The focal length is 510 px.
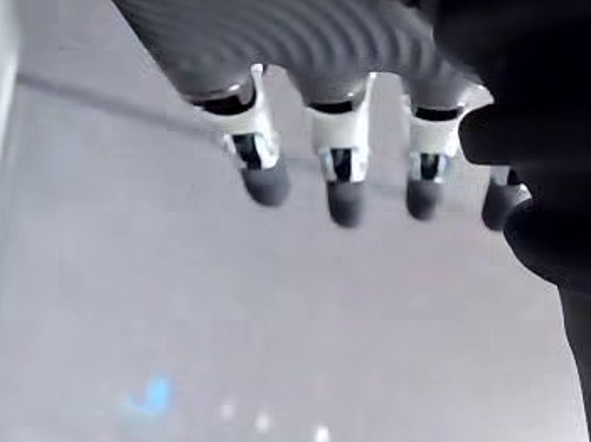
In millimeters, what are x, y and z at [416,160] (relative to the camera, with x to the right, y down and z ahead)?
(39, -20, 165)

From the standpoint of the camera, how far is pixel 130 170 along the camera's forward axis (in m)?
0.835

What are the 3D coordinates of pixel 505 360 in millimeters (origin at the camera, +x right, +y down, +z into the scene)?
(465, 306, 1041)

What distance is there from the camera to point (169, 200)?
0.847 metres

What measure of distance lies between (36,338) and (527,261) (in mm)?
780

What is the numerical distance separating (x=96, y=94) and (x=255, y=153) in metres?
0.750

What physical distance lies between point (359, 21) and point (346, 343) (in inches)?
33.06

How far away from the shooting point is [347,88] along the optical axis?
135 millimetres

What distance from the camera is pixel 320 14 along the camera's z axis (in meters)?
0.107

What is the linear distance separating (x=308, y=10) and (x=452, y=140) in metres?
0.059

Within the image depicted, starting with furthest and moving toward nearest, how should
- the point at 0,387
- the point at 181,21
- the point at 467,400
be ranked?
the point at 467,400
the point at 0,387
the point at 181,21

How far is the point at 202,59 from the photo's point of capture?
4.70 inches

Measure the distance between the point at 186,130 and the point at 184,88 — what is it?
771mm

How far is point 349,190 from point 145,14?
91 mm

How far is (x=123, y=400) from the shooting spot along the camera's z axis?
756 millimetres

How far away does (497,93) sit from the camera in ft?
0.227

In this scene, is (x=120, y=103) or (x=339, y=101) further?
(x=120, y=103)

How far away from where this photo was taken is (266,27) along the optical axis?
0.111 m

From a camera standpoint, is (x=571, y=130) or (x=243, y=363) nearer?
(x=571, y=130)

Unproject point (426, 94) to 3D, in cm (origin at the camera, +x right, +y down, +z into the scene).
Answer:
(3.4, -3.2, 13.4)

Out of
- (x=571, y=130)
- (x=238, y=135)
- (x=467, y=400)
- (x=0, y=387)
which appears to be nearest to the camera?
(x=571, y=130)

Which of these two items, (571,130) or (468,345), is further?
(468,345)

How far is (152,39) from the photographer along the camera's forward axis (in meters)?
0.118
